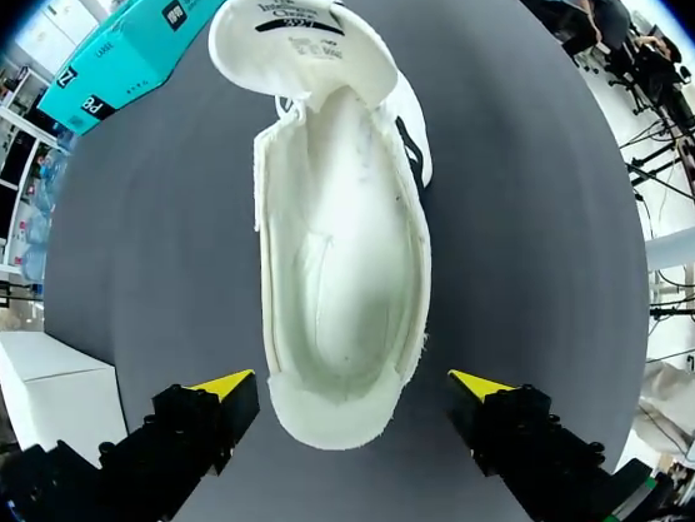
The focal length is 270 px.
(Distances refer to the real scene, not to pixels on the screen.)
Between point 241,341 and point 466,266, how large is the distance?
0.189 meters

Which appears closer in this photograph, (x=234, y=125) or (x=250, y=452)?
(x=250, y=452)

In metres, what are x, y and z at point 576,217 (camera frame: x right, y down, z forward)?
(0.234, -0.049, 0.192)

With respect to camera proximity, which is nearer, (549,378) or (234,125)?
(549,378)

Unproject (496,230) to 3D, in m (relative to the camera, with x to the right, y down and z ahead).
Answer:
(0.125, -0.027, 0.196)

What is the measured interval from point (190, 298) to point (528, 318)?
0.963 ft

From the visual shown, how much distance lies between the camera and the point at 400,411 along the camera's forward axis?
178 mm

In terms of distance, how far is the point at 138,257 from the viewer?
215mm

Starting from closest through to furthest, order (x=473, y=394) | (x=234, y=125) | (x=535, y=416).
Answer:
(x=535, y=416) < (x=473, y=394) < (x=234, y=125)

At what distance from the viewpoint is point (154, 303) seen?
206mm

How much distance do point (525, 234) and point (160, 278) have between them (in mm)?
339

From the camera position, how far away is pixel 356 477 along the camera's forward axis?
17.0cm

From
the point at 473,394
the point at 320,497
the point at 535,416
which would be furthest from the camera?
the point at 320,497

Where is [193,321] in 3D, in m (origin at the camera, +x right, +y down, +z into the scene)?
(-0.137, 0.051, 0.200)

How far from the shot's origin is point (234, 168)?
221 millimetres

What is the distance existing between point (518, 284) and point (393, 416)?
0.148 m

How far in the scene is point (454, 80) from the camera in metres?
0.225

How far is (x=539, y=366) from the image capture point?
0.174 metres

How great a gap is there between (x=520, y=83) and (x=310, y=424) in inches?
15.53

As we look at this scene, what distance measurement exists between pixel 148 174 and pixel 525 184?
1.317 feet

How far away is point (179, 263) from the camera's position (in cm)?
21.0

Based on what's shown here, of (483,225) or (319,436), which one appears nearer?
(319,436)

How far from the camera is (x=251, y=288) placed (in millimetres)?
201
